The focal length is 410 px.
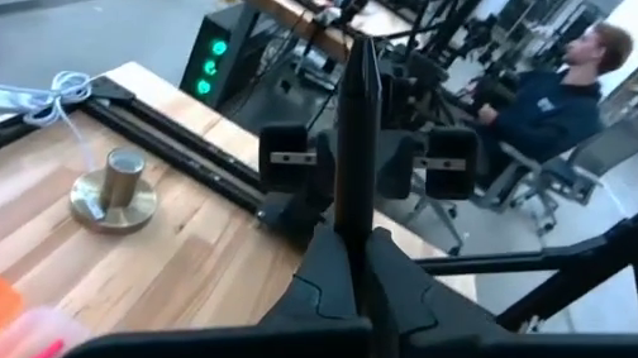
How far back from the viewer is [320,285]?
0.238 ft

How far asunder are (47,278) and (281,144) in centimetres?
27.9

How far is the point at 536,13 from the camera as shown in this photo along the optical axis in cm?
433.4

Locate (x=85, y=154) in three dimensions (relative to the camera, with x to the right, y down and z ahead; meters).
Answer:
(-0.312, -0.032, 0.550)

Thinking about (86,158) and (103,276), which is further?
(86,158)

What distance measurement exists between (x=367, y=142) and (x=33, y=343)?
407mm

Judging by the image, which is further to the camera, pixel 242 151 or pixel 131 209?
pixel 242 151

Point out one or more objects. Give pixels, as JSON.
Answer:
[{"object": "seated person", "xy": [552, 100]}]

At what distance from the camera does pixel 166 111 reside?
2.228 ft

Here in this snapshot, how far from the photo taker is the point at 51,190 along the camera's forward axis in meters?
0.490

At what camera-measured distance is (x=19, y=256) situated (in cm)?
41.9

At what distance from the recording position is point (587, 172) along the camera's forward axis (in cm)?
315.8

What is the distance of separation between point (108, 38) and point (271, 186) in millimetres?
2456

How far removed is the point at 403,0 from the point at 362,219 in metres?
2.289

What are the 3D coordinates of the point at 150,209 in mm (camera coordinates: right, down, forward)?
(-213, 38, 519)

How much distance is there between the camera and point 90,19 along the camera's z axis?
7.951 ft

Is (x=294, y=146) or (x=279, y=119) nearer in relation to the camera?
(x=294, y=146)

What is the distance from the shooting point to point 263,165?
373mm
